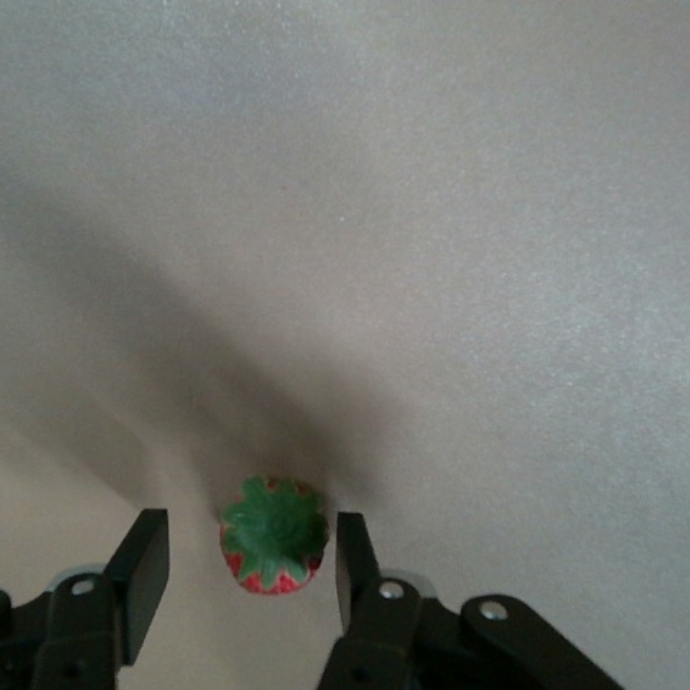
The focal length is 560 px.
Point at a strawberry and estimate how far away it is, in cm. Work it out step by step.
Location: (273, 531)
Opposite edges: (268, 592), (279, 479)
Span in pixels = √((279 - 268)² + (592 - 479)²) = 114 px
Actual span ≈ 3.1 cm
Distance = focal length · actual span / span in pixels = 560 · 3.1 / 114 = 15.2 cm
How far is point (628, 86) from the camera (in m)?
0.129
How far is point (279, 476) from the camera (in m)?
0.166
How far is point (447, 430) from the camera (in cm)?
15.6
